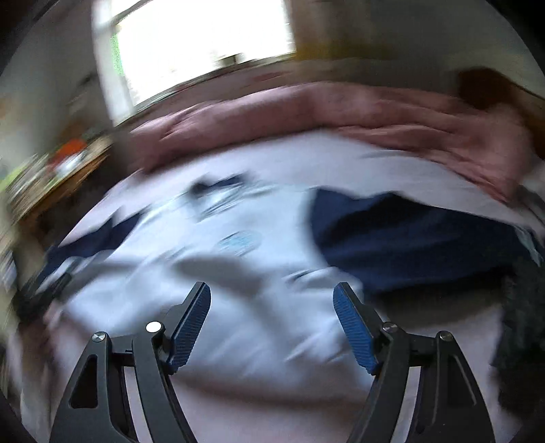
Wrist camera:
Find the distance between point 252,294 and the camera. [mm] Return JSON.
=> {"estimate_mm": 252}
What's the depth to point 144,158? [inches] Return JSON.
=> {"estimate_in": 33.4}
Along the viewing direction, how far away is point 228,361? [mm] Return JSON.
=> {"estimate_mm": 184}
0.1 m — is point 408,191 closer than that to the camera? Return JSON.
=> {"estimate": false}
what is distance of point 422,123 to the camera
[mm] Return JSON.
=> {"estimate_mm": 448}
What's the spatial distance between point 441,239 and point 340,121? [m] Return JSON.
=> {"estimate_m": 0.592}
